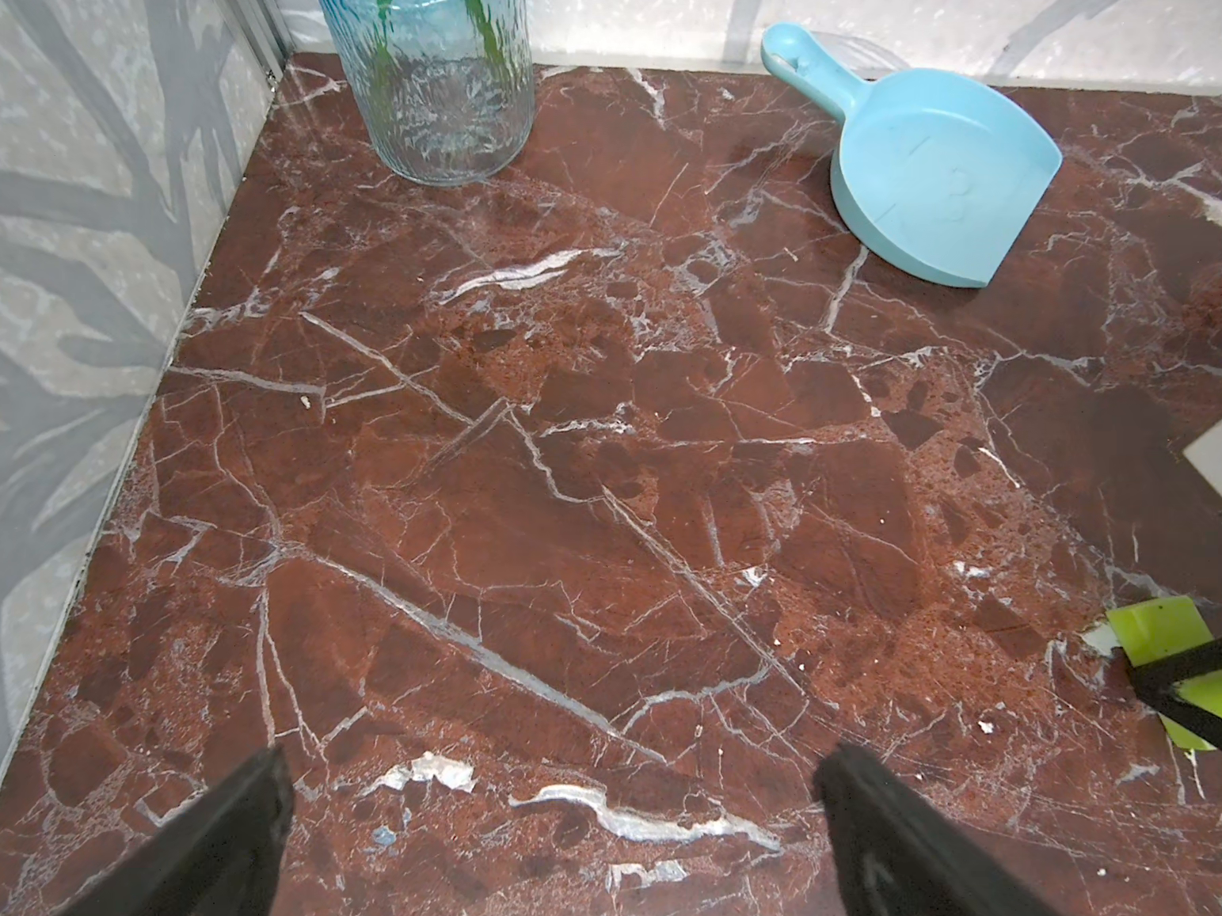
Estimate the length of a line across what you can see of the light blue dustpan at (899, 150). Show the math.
Actual span ≈ 19.3 cm
Edges: (766, 68), (1022, 226)
Span in the image = √((1022 - 766)² + (226 - 68)²) = 301 px
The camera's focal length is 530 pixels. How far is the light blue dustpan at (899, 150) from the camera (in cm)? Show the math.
Depth = focal length · actual span / span in the image = 530 · 19.3 / 301 = 34.0 cm
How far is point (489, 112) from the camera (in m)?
0.35
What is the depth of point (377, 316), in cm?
34.8
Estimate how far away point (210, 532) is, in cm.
30.5
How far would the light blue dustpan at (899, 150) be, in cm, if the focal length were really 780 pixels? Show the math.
Depth = focal length · actual span / span in the image = 780 · 19.3 / 301 = 50.0 cm
